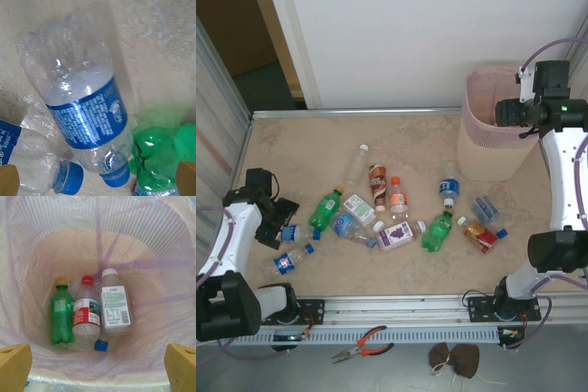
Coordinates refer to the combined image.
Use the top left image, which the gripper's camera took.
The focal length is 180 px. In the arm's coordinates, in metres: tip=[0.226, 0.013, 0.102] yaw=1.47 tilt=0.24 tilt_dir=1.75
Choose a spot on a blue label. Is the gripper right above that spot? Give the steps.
Blue label: pixel (82, 108)
Spot straight below the gripper: (84, 138)
Error right in the image ≈ -0.001 m
Error up in the image ≈ 0.024 m
Image right, in the arm's axes = (cos(yaw), sin(yaw)) = (cos(1.47), sin(1.47)) = (0.101, 0.995)
Image up, in the arm's axes = (-sin(yaw), cos(yaw)) = (-0.995, 0.101)
Move = error right · image right + error up · image up = -0.001 · (0.101, 0.995) + 0.024 · (-0.995, 0.101) = (-0.024, 0.001) m
Goal = tip + move = (0.226, 0.013) + (-0.024, 0.001) = (0.202, 0.014) m
Length of the move = √((-0.024)² + 0.001²) = 0.024 m
Lined up (within 0.02 m)? 0.024 ≥ 0.02, so no
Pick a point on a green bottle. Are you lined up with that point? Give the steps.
Green bottle: pixel (176, 148)
Spot straight below the gripper: (84, 138)
Error right in the image ≈ 0.085 m
Error up in the image ≈ -0.028 m
Image right, in the arm's axes = (cos(yaw), sin(yaw)) = (cos(1.47), sin(1.47)) = (0.101, 0.995)
Image up, in the arm's axes = (-sin(yaw), cos(yaw)) = (-0.995, 0.101)
Move = error right · image right + error up · image up = 0.085 · (0.101, 0.995) + (-0.028) · (-0.995, 0.101) = (0.036, 0.082) m
Goal = tip + move = (0.226, 0.013) + (0.036, 0.082) = (0.262, 0.095) m
Length of the move = √(0.036² + 0.082²) = 0.090 m
Lined up (within 0.02 m)? 0.090 ≥ 0.02, so no
